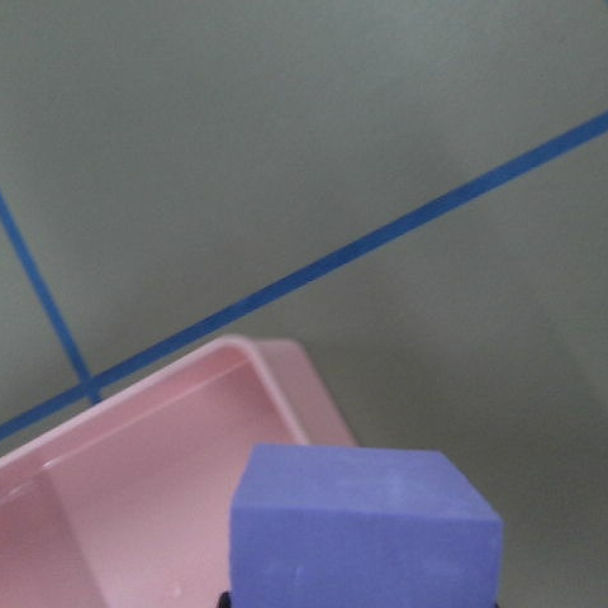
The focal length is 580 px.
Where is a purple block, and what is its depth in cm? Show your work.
Location: (337, 526)
Opposite edges: (231, 526), (502, 526)
Span in pixels = 502 - 231 = 271 px
True span ~ 5.4 cm
Depth = focal length * true span / span in pixels = 580 * 5.4 / 271 = 11.6 cm
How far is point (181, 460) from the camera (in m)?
0.38
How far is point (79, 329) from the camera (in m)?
0.40
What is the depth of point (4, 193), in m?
0.41
